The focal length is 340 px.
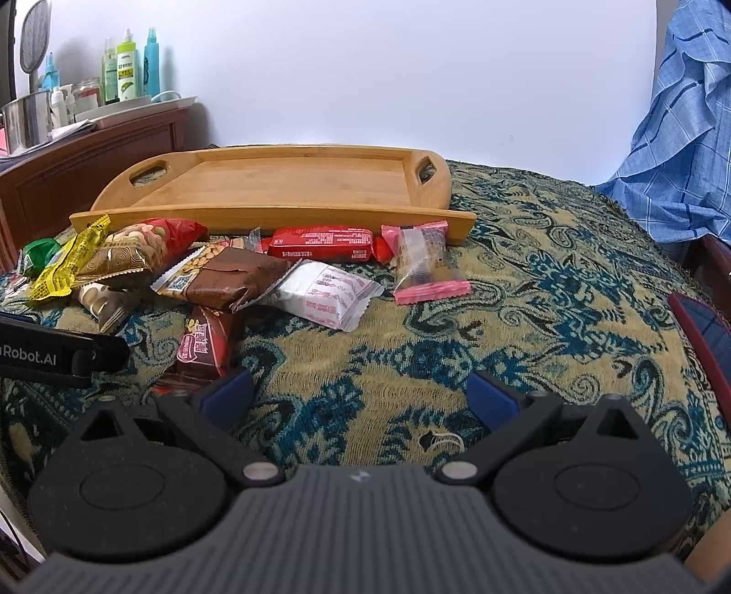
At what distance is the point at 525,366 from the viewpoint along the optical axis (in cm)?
16.2

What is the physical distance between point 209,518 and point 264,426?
9.4 centimetres

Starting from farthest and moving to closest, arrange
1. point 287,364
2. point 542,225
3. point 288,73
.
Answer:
point 288,73
point 542,225
point 287,364

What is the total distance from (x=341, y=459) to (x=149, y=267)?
0.460 feet

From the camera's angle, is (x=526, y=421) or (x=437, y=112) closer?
(x=526, y=421)

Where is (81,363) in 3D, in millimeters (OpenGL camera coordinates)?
(-115, -29, -101)

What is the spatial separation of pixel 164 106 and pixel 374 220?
0.60 m

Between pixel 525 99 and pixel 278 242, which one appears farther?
pixel 525 99

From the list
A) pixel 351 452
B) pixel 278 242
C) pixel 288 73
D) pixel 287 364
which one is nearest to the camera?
pixel 351 452

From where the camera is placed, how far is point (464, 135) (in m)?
0.62

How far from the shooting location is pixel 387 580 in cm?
3.3

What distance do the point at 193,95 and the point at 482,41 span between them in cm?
65.0

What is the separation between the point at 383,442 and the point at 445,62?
0.68 meters

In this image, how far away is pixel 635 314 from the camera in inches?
7.86

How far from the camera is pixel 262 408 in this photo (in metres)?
0.14

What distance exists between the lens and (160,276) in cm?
17.4

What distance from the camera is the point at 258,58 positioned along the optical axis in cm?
58.5

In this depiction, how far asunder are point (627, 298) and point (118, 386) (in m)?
0.35

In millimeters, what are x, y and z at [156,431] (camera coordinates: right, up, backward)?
(-53, -36, -71)

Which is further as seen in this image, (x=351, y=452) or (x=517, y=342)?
(x=517, y=342)

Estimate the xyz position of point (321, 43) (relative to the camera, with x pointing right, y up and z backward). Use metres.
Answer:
(-0.083, 0.504, -0.557)

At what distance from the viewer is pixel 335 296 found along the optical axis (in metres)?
0.17

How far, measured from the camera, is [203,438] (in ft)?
0.21
